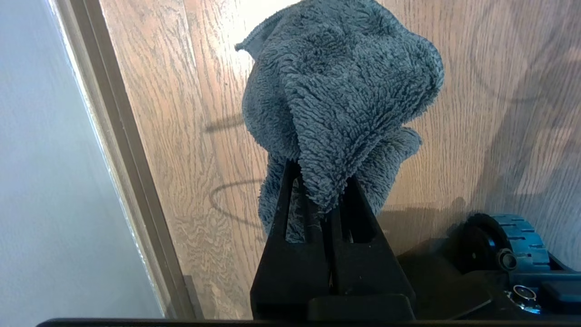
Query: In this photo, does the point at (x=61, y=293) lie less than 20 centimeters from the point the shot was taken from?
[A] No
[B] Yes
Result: [A]
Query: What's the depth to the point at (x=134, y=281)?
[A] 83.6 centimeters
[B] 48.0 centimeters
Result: [B]
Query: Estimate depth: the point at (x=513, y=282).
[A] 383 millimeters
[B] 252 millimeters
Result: [A]
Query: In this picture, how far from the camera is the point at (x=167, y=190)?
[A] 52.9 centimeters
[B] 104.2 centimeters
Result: [A]
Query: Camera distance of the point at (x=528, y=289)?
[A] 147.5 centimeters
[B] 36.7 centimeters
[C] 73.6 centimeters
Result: [B]
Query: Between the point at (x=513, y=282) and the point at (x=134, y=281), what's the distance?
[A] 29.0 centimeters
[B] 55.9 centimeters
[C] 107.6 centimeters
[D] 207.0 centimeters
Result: [B]
